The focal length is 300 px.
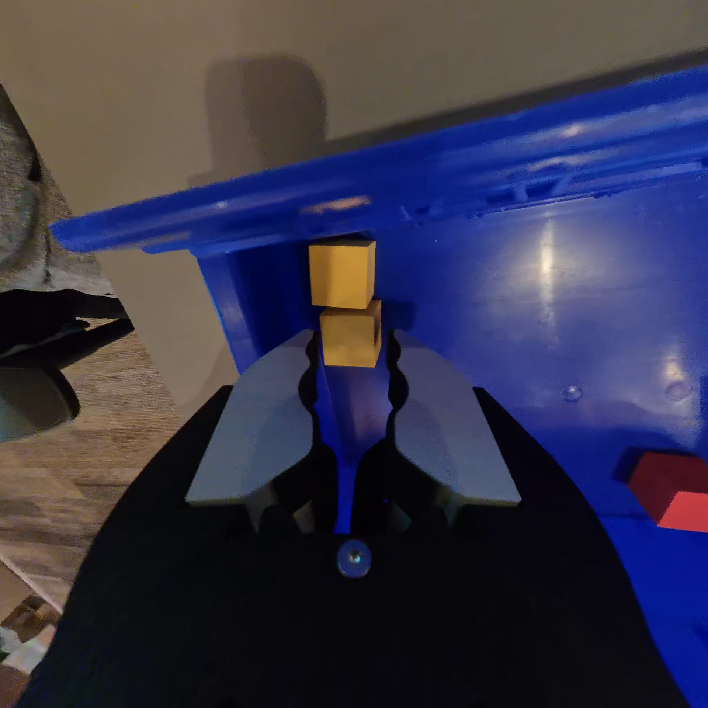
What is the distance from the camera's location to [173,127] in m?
0.13

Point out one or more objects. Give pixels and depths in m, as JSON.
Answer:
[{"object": "yellow cube", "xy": [350, 341], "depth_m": 0.136}, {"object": "blue bin", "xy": [536, 306], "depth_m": 0.137}, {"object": "red block", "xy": [674, 494], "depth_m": 0.137}]

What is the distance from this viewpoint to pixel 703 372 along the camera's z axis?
5.33 inches

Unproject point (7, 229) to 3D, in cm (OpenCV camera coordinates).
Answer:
(-31.1, -11.2, 26.7)

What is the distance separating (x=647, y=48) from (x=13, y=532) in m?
3.65

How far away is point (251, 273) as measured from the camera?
0.12 m

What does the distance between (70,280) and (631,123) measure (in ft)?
1.62

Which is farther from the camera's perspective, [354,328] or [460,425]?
[354,328]

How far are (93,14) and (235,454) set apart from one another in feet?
0.61

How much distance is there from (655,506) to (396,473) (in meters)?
0.16

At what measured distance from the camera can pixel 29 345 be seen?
0.40m

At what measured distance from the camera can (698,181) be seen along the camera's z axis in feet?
0.35

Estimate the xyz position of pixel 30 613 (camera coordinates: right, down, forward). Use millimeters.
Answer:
(-2883, 2308, 2647)

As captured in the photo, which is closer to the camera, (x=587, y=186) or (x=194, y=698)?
(x=194, y=698)

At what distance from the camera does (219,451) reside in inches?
2.85

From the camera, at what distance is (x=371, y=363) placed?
0.457ft

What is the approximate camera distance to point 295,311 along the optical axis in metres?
0.15

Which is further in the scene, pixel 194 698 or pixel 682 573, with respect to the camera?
pixel 682 573
